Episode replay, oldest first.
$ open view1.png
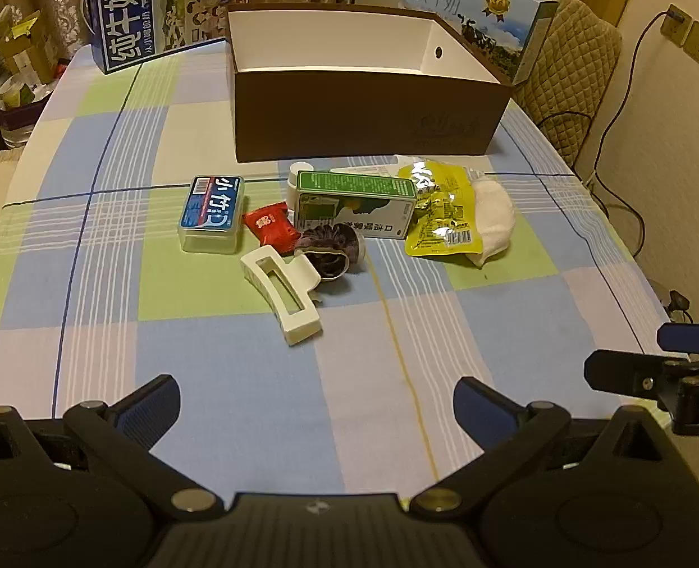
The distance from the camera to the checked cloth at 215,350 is 32.7 cm.
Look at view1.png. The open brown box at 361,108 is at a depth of 44.3 cm.
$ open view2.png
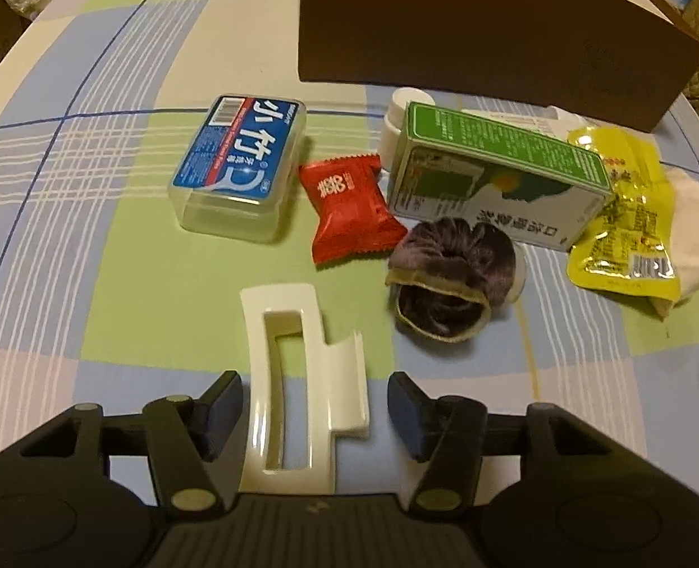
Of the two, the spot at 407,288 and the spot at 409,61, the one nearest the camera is the spot at 407,288.
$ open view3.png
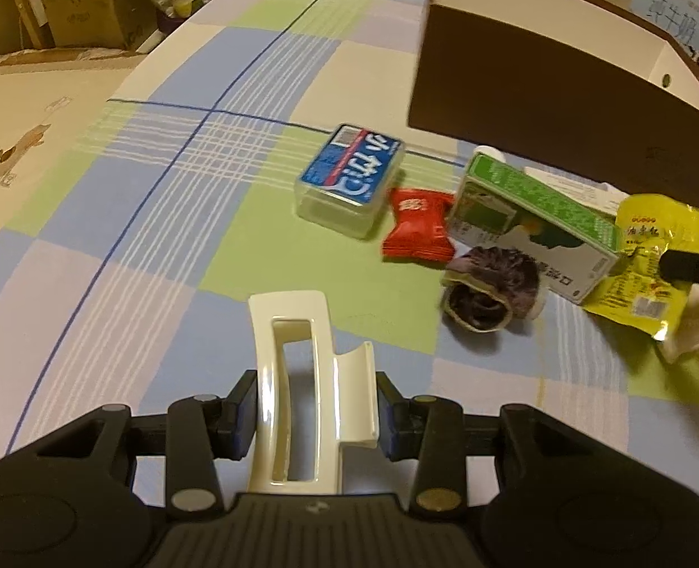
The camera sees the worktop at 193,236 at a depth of 26.9 cm.
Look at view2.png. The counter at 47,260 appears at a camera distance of 18.7 cm.
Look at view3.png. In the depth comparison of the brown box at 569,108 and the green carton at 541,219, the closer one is the green carton.
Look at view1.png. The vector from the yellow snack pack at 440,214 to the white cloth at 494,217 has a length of 5.9 cm.
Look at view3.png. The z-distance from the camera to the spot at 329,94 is 36.7 cm.
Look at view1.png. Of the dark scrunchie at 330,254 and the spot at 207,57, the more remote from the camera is the spot at 207,57.
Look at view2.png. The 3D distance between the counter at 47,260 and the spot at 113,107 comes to 12.6 cm.
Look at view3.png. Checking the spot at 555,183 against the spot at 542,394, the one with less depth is the spot at 542,394.
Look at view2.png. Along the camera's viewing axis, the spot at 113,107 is 24.2 cm out.
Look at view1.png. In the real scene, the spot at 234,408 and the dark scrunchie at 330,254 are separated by 15.1 cm, point to point.
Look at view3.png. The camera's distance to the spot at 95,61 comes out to 86.3 cm.
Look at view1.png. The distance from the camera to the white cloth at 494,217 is 42.2 cm.
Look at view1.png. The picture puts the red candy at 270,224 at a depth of 38.7 cm.
